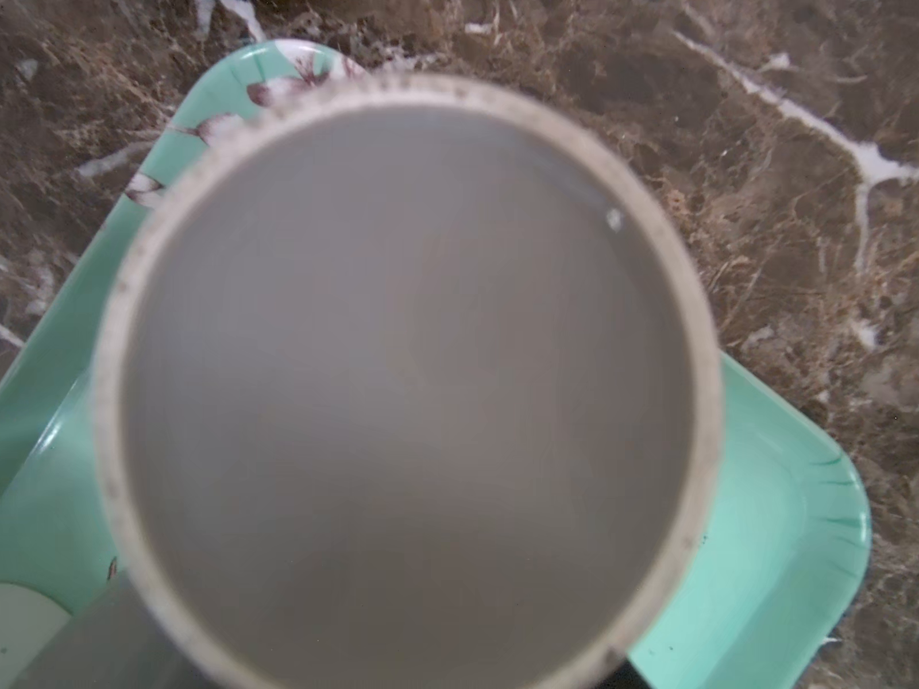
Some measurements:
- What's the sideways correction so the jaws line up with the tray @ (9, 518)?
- 18.6 centimeters left
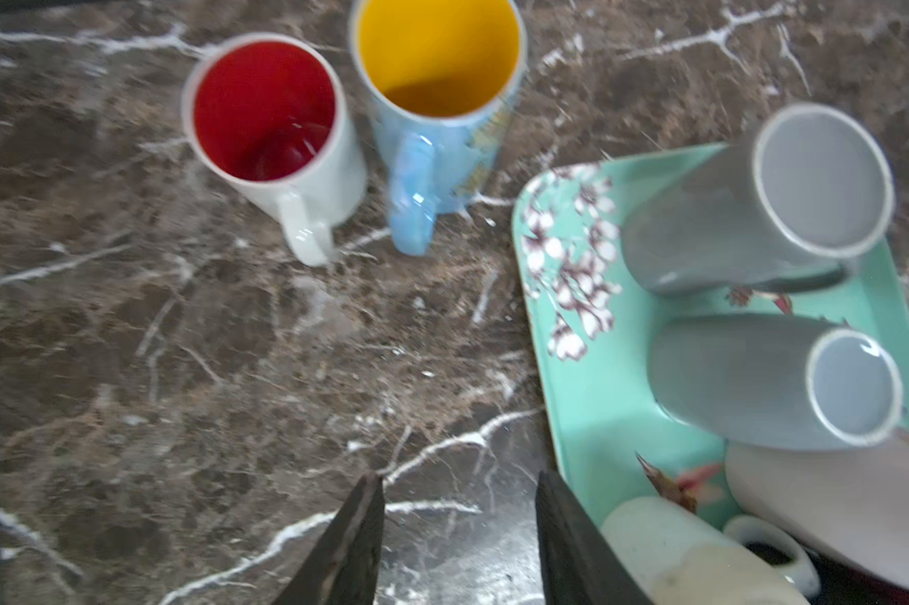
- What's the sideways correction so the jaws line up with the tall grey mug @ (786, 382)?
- 16.1 centimeters right
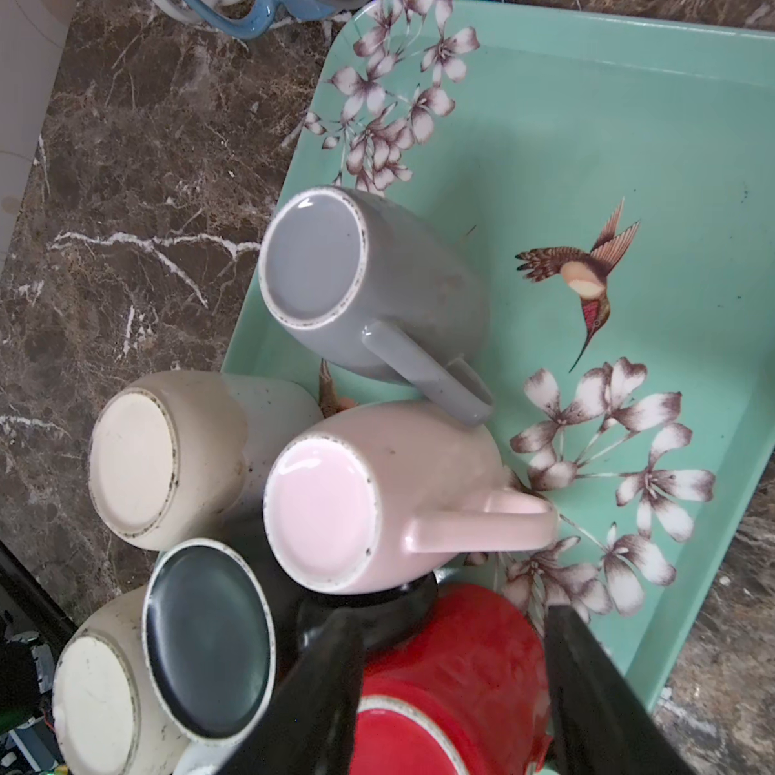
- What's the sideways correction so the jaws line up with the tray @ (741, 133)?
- 13.5 centimeters right
